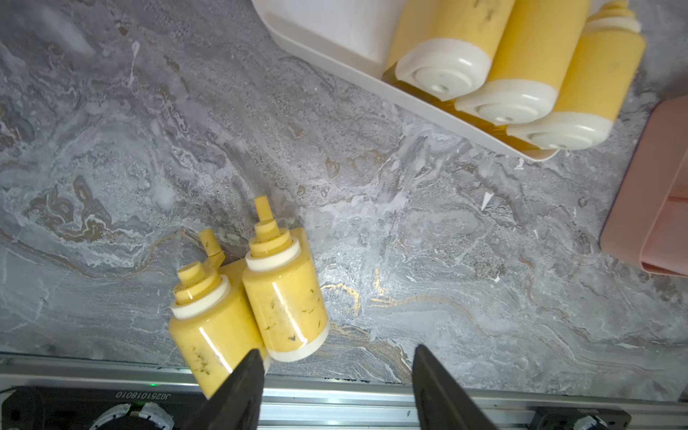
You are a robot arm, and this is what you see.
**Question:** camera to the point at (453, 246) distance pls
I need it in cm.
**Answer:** 26.0 centimetres

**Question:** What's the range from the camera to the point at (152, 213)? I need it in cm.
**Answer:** 19.6 centimetres

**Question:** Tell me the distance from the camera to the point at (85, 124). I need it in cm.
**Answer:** 17.5 centimetres

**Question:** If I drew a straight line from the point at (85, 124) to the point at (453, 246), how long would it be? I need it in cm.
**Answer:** 33.2 centimetres

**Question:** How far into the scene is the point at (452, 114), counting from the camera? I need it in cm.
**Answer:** 19.6 centimetres

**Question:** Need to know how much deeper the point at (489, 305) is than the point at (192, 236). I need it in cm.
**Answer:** 8.3 centimetres

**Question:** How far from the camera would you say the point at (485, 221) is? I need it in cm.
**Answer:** 26.0 centimetres

